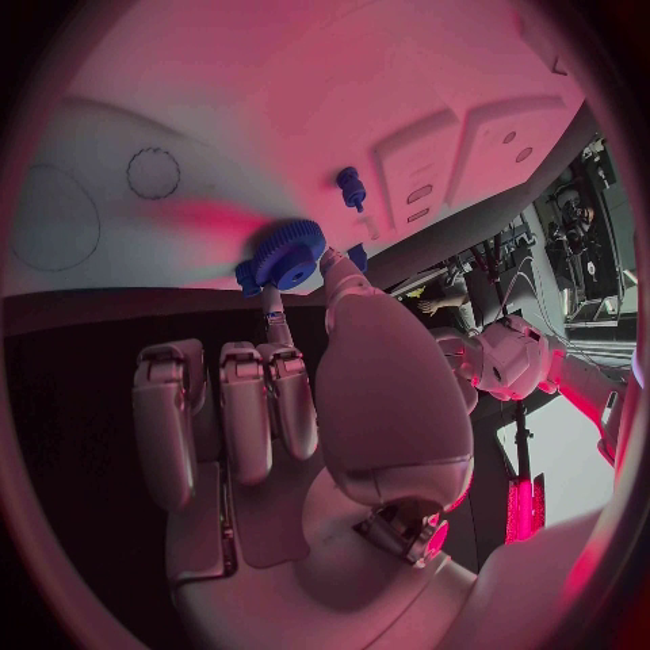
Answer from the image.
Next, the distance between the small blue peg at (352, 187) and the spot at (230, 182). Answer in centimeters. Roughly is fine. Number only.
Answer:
6
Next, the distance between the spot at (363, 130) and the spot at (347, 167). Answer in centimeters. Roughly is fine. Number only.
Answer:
2
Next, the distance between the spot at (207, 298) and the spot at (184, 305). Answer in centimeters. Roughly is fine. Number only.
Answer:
3
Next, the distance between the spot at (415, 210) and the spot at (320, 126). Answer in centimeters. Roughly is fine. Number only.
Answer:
12
